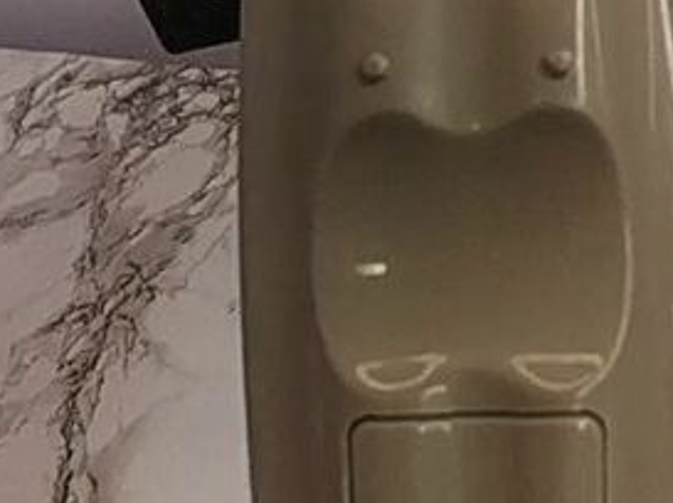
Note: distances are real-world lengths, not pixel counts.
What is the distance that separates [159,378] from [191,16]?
299 millimetres

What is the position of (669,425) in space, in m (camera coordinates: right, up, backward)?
(0.032, -0.017, -0.076)

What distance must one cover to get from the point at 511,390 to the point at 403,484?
0.045 ft

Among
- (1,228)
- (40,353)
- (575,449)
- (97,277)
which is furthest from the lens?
(1,228)

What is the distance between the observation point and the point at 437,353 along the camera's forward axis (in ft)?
0.25

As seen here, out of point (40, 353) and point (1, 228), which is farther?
point (1, 228)

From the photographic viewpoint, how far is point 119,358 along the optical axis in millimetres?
447

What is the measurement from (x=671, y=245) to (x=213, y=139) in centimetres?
53.9

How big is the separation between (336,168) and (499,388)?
0.03 metres

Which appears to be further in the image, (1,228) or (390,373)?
(1,228)

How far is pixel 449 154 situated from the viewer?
0.254ft

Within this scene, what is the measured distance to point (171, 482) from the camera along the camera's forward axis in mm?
390

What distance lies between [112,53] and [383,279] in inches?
28.18

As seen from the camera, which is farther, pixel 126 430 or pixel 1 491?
pixel 126 430

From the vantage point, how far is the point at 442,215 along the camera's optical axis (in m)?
0.08

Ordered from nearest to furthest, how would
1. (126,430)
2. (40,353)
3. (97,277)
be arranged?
(126,430)
(40,353)
(97,277)

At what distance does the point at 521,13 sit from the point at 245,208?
3.4cm

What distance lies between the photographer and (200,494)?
0.39 metres

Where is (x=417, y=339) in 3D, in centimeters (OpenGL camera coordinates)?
(0.8, -0.8, -7.7)

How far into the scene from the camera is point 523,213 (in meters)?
0.08

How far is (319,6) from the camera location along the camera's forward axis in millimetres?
80

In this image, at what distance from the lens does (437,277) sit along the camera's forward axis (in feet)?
0.26

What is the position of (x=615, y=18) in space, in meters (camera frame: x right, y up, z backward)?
(0.027, 0.023, -0.077)
